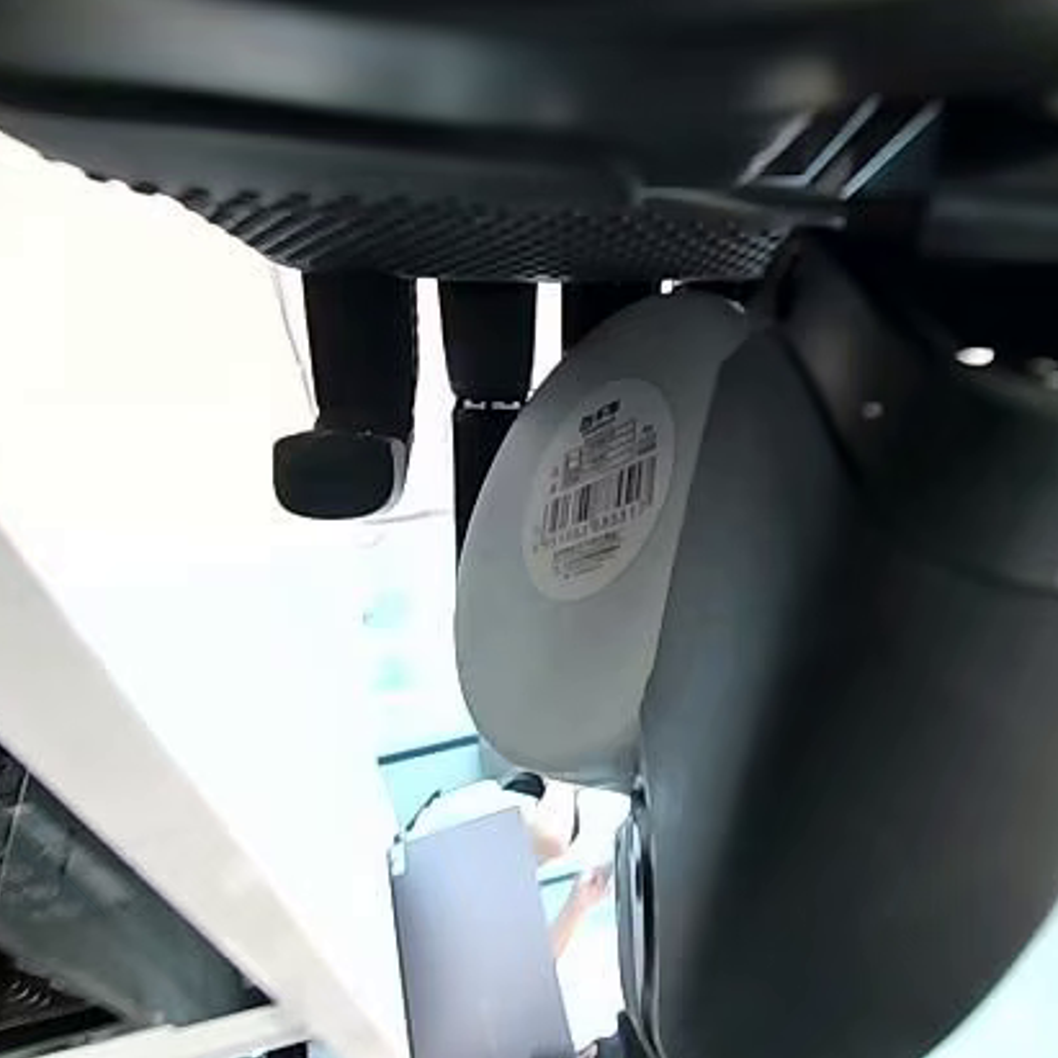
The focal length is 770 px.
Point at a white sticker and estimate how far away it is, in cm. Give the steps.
Pixel: (606, 469)
Opposite edges: (564, 599), (637, 381)
Span in pixels = √((637 - 564)² + (599 - 381)²) = 230 px
Actual span ≈ 2.8 cm
Depth = focal length × actual span / span in pixels = 770 × 2.8 / 230 = 9.4 cm
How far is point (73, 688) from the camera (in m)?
0.214
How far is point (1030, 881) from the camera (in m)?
0.053
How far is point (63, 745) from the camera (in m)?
0.225
